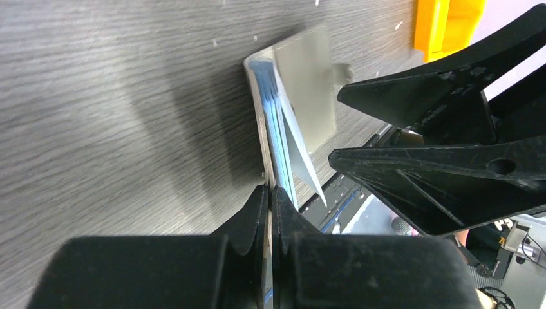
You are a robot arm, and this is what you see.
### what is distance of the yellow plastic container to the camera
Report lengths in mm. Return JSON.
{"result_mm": 433}

